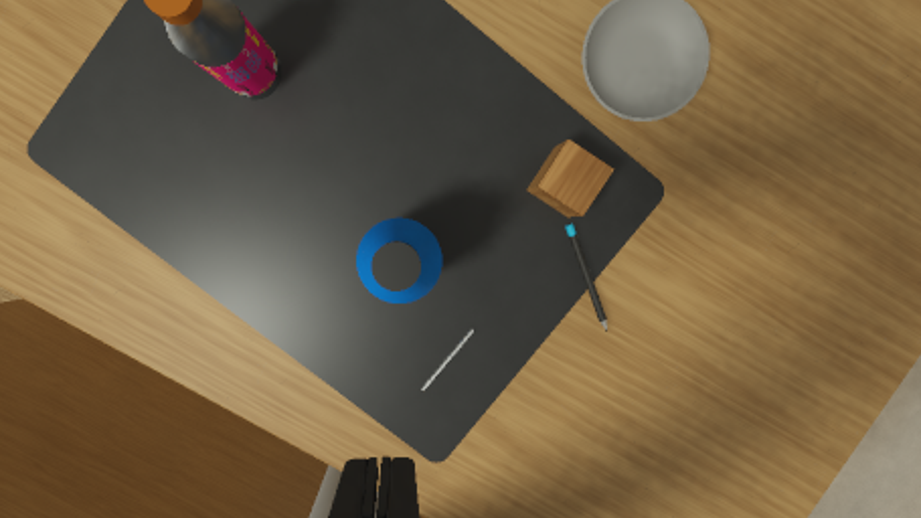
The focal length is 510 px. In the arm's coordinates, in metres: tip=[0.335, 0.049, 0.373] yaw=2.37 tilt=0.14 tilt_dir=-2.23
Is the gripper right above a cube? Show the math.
Cube: at (569, 179)
Where the gripper would land: (408, 291)
Error right in the image ≈ 0.136 m
Error up in the image ≈ 0.095 m
Image right, in the arm's axes = (cos(yaw), sin(yaw)) = (cos(2.37), sin(2.37)) = (-0.717, 0.697)
Image up, in the arm's axes = (-sin(yaw), cos(yaw)) = (-0.697, -0.717)
Move = error right × image right + error up × image up = 0.136 × (-0.717, 0.697) + 0.095 × (-0.697, -0.717) = (-0.164, 0.027) m
Target = tip + move = (0.335, 0.049) + (-0.164, 0.027) = (0.171, 0.076) m
Distance to move = √((-0.164)² + 0.027²) = 0.166 m
Lined up (within 0.02 m)? 0.166 ≥ 0.02, so no
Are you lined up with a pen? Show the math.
Pen: at (588, 276)
Where the gripper would land: (408, 291)
Error right in the image ≈ 0.164 m
Error up in the image ≈ 0.010 m
Image right, in the arm's axes = (cos(yaw), sin(yaw)) = (cos(2.37), sin(2.37)) = (-0.717, 0.697)
Image up, in the arm's axes = (-sin(yaw), cos(yaw)) = (-0.697, -0.717)
Move = error right × image right + error up × image up = 0.164 × (-0.717, 0.697) + 0.010 × (-0.697, -0.717) = (-0.125, 0.107) m
Target = tip + move = (0.335, 0.049) + (-0.125, 0.107) = (0.210, 0.156) m
Distance to move = √((-0.125)² + 0.107²) = 0.165 m
Lined up (within 0.02 m)? 0.165 ≥ 0.02, so no
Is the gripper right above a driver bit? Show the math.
Driver bit: at (448, 359)
Where the gripper would land: (408, 291)
Error right in the image ≈ 0.036 m
Error up in the image ≈ -0.064 m
Image right, in the arm's axes = (cos(yaw), sin(yaw)) = (cos(2.37), sin(2.37)) = (-0.717, 0.697)
Image up, in the arm's axes = (-sin(yaw), cos(yaw)) = (-0.697, -0.717)
Move = error right × image right + error up × image up = 0.036 × (-0.717, 0.697) + (-0.064) × (-0.697, -0.717) = (0.019, 0.071) m
Target = tip + move = (0.335, 0.049) + (0.019, 0.071) = (0.354, 0.120) m
Distance to move = √(0.019² + 0.071²) = 0.073 m
Lined up (within 0.02 m)? 0.073 ≥ 0.02, so no
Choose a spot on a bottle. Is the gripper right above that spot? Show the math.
Bottle: at (399, 260)
Where the gripper would land: (408, 291)
Error right in the image ≈ 0.000 m
Error up in the image ≈ 0.039 m
Image right, in the arm's axes = (cos(yaw), sin(yaw)) = (cos(2.37), sin(2.37)) = (-0.717, 0.697)
Image up, in the arm's axes = (-sin(yaw), cos(yaw)) = (-0.697, -0.717)
Move = error right × image right + error up × image up = 0.000 × (-0.717, 0.697) + 0.039 × (-0.697, -0.717) = (-0.027, -0.028) m
Target = tip + move = (0.335, 0.049) + (-0.027, -0.028) = (0.308, 0.021) m
Distance to move = √((-0.027)² + (-0.028)²) = 0.039 m
Lined up (within 0.02 m)? 0.039 ≥ 0.02, so no
